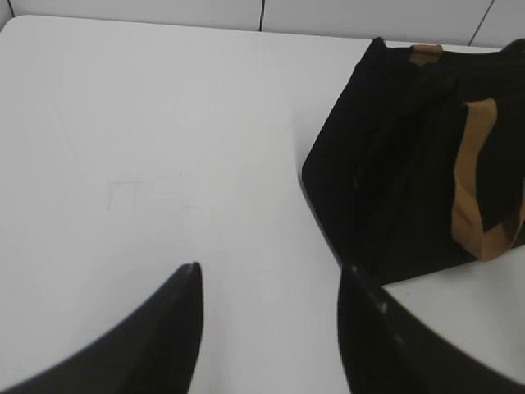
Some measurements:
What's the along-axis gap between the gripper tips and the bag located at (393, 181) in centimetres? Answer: 21.6cm
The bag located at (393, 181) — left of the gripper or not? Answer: No
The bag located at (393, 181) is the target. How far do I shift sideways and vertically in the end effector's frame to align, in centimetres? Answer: 10.4cm right / 4.3cm down
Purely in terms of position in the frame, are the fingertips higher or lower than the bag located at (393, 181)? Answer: Lower
